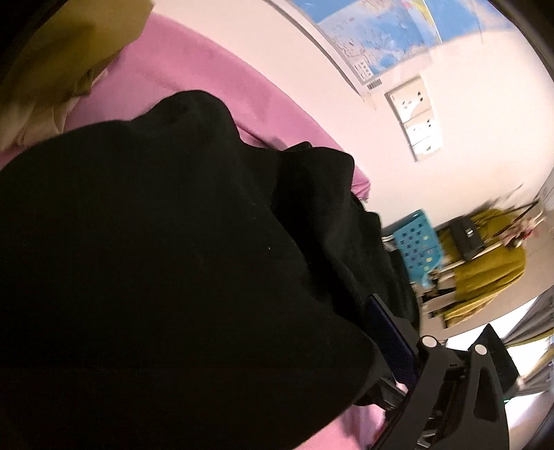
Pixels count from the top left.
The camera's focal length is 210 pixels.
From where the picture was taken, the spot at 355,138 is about 406 millimetres away.
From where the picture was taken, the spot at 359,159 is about 461 millimetres away.
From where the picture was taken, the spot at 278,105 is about 300 millimetres away.
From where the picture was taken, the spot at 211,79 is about 226 millimetres away.
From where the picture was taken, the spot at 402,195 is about 613 millimetres away.
